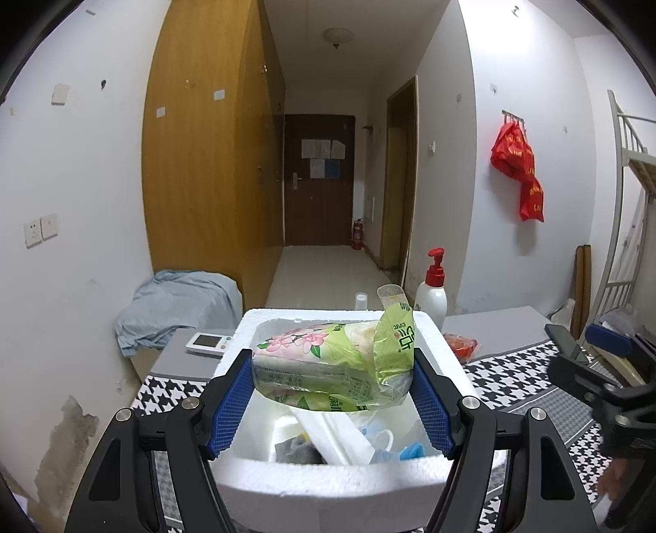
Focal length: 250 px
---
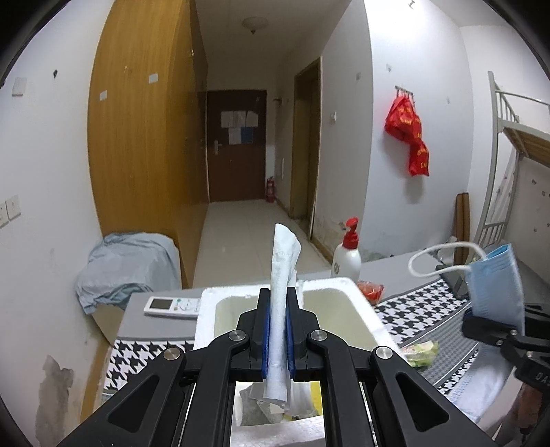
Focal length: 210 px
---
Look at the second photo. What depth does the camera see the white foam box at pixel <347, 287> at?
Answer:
~23.7 cm
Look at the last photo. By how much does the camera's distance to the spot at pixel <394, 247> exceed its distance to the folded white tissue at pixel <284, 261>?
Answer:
~150.2 cm
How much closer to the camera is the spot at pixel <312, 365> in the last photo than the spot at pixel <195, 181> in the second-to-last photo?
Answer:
104.5 cm
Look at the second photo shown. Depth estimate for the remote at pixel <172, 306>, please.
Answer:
~38.7 cm
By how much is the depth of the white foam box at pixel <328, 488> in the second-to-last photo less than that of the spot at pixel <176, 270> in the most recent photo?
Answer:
115.3 cm
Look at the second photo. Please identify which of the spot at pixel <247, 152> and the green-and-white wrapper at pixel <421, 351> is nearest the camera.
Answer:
the green-and-white wrapper at pixel <421, 351>
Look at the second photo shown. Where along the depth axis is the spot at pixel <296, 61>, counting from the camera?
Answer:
~207.1 cm
